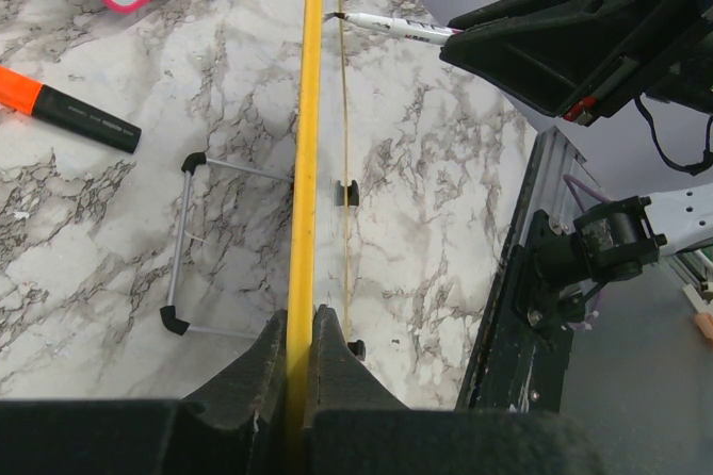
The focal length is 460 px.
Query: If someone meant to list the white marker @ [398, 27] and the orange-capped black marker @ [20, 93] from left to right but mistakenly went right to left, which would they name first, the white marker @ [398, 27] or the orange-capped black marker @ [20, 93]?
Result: the white marker
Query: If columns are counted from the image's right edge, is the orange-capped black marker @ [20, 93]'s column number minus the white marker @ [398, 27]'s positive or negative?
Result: positive
